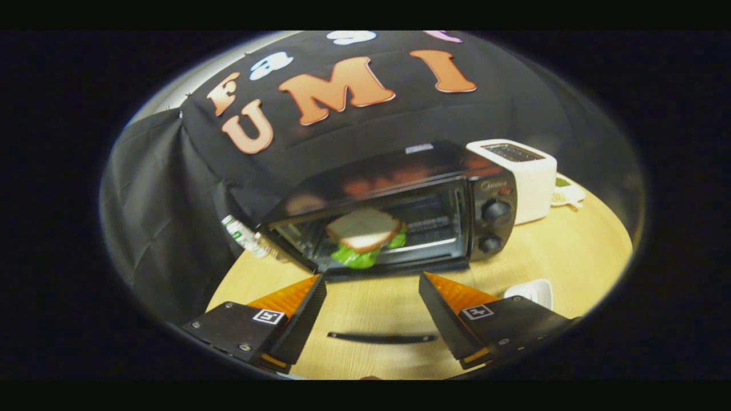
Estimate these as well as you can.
Camera distance of the plastic bottle seen at x=245, y=235? (Unit: m) Return JSON. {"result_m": 0.493}
Camera distance of the white pop-up toaster seen at x=528, y=177? (Unit: m) Return JSON. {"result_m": 0.212}
Camera distance of the point at x=477, y=197? (Unit: m) Return JSON. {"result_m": 0.168}
Camera distance of the point at x=313, y=208? (Unit: m) Return JSON. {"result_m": 0.237}
Camera distance of the point at x=480, y=169? (Unit: m) Return JSON. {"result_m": 0.174}
Camera distance of the point at x=454, y=329? (Unit: m) Return JSON. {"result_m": 0.068}
Check whether the distance from the camera to the point at x=339, y=236 exceeds 0.21 m. Return JSON. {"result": true}
